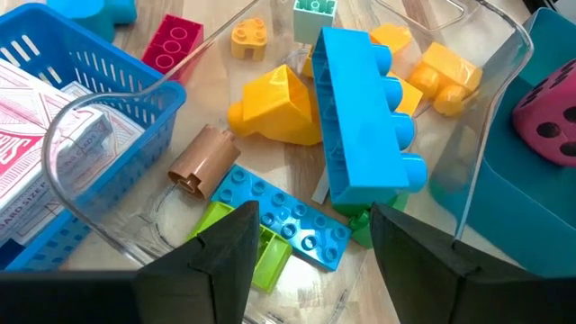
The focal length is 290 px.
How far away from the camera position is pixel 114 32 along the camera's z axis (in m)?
0.251

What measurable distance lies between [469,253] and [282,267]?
0.439 ft

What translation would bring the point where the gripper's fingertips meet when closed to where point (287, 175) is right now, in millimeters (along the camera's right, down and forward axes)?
(-11, -10, 122)

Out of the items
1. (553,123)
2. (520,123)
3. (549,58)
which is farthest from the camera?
(549,58)

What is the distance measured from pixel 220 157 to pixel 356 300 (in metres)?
0.136

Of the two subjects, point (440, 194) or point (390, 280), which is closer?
point (390, 280)

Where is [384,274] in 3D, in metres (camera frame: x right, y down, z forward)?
(0.031, 0.035, 0.093)

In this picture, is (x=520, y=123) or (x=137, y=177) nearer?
(x=137, y=177)

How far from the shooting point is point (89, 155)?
16.6 centimetres

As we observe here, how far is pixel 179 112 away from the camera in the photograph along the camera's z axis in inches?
9.14

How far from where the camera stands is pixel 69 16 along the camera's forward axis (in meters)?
0.211

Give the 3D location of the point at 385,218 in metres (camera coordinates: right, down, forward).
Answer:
(0.030, 0.017, 0.091)

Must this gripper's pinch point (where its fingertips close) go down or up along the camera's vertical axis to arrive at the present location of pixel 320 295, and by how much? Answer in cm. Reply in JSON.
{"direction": "down", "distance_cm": 7.1}

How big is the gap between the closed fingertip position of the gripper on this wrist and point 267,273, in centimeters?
8.3

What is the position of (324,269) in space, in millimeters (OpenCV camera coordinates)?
(25, 74, 206)

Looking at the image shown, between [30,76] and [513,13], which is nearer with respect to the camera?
[30,76]

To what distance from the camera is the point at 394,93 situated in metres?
0.207

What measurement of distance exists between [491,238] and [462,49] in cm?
24.3

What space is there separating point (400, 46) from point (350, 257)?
207 millimetres

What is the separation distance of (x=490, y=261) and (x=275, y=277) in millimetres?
135

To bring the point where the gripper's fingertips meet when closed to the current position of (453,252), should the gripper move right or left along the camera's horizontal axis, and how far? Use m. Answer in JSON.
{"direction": "right", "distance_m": 0.027}

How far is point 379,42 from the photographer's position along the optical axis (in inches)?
11.00

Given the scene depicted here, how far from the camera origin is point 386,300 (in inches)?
8.16

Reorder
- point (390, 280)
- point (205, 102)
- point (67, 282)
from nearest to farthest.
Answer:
1. point (67, 282)
2. point (390, 280)
3. point (205, 102)

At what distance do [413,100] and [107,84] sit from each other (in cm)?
23.6

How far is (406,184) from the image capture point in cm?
17.1

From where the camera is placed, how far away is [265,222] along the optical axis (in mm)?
196
